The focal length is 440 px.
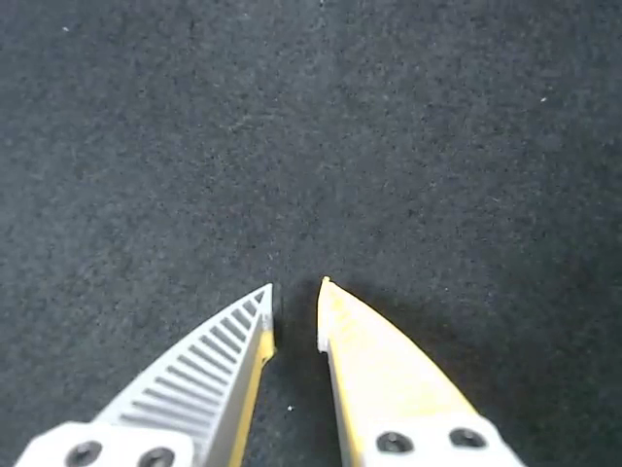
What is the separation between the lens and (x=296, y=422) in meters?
0.141

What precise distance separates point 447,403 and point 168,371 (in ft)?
0.182

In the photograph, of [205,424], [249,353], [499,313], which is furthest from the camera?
[499,313]

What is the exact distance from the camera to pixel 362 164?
14.0cm

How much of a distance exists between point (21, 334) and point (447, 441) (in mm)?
144

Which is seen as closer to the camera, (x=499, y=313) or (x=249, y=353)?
(x=249, y=353)

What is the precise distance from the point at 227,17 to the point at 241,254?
0.264 ft

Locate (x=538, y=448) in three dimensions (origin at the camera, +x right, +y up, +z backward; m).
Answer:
(0.071, -0.065, -0.132)

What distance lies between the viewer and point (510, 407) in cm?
13.2

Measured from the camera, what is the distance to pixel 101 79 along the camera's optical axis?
0.513 ft

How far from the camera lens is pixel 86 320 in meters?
0.147

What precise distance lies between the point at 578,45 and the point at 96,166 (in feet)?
0.539

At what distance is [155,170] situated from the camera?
15.0 cm

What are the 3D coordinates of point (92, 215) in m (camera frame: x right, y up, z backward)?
(-0.072, 0.004, -0.153)

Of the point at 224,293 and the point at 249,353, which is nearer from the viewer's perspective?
the point at 249,353

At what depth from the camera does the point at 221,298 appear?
0.450 ft

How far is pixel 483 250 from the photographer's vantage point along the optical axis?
0.444 feet

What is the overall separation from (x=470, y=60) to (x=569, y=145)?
0.040m

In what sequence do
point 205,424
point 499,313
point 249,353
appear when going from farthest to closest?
1. point 499,313
2. point 249,353
3. point 205,424

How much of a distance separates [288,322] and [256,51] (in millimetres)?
89

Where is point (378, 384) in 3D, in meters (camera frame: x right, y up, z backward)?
(0.015, -0.031, -0.088)

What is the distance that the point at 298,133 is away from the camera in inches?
5.66

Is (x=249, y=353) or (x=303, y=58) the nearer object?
(x=249, y=353)
